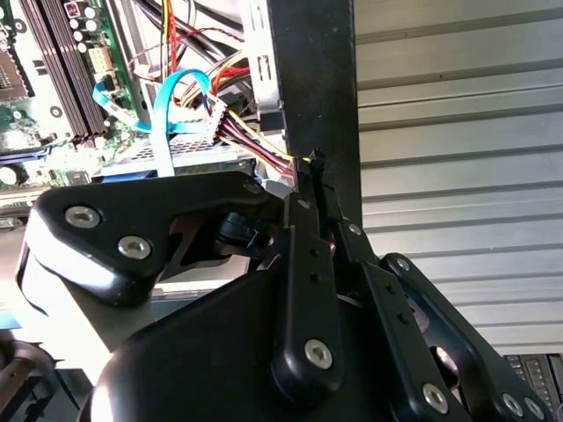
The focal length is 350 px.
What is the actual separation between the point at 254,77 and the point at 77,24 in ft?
0.73

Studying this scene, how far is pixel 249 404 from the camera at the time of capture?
59 millimetres

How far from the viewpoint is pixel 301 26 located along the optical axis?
0.15 metres

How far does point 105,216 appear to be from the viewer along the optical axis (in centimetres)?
7.6

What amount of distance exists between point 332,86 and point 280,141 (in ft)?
0.13

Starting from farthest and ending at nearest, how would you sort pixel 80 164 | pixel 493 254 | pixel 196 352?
pixel 493 254
pixel 80 164
pixel 196 352

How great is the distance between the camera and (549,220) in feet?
1.25

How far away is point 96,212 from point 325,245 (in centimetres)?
6.0

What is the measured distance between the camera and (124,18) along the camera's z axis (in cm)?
30.5

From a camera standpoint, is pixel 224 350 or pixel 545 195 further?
pixel 545 195

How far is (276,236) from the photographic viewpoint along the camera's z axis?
10.9 cm

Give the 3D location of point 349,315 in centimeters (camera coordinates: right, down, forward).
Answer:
(1.8, 2.7, 9.0)

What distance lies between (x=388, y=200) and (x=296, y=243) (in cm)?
31.0

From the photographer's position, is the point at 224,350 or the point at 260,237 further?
the point at 260,237

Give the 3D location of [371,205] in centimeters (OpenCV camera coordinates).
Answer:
(10.1, -0.5, 38.7)

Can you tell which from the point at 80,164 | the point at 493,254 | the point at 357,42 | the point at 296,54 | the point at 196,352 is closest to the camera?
the point at 196,352

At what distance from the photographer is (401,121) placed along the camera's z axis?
13.45 inches

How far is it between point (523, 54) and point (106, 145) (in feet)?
1.32

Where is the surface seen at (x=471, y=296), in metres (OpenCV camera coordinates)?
(0.242, 0.111, 0.438)

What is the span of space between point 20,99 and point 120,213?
1.158 feet

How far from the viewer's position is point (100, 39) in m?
0.30

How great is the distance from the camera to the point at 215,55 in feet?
0.83

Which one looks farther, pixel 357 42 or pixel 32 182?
pixel 32 182
